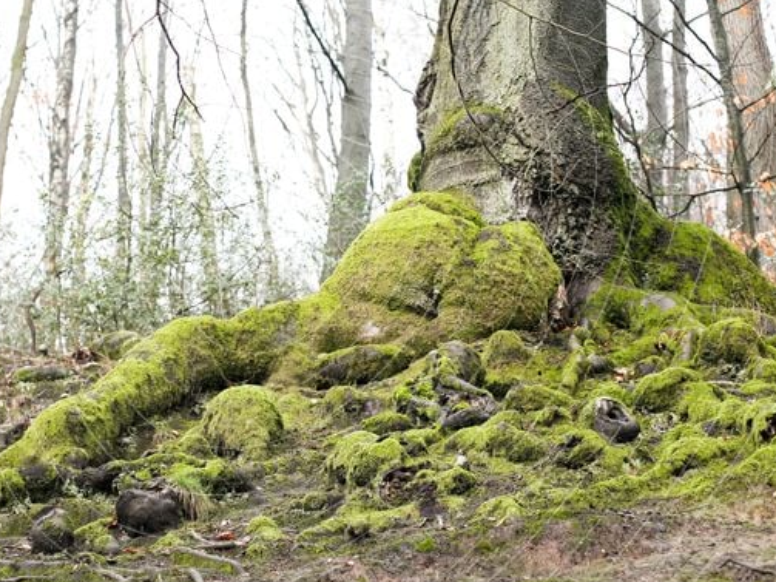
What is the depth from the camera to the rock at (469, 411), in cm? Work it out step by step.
Opposite edges: (443, 428), (495, 400)
True span parallel to the image plane ≈ 23.1 cm
Span in pixels = √((495 - 443)² + (428 - 400)²) = 59 px
Focal length ≈ 1010 px
Depth = focal length · true span / span in pixels = 1010 · 23.1 / 59 = 395.4 cm
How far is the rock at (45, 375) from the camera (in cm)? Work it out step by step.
Opposite edges: (12, 375), (70, 372)
True span parallel to the image plane ≈ 35.8 cm
Span in pixels = √((70 - 12)² + (375 - 372)²) = 58 px
Depth = focal length · true span / span in pixels = 1010 · 35.8 / 58 = 623.4 cm
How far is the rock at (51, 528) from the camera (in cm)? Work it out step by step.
Opposite edges: (51, 507), (51, 554)
True span parallel to the image plane ≈ 16.3 cm
Span in pixels = 554 - 507 = 47 px
Depth = focal length · true span / span in pixels = 1010 · 16.3 / 47 = 350.3 cm
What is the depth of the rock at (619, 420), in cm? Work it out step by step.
Opposite edges: (591, 424), (639, 424)
True span parallel to the image plane ≈ 16.8 cm
Span in pixels = 639 - 591 = 48 px
Depth = focal length · true span / span in pixels = 1010 · 16.8 / 48 = 353.5 cm
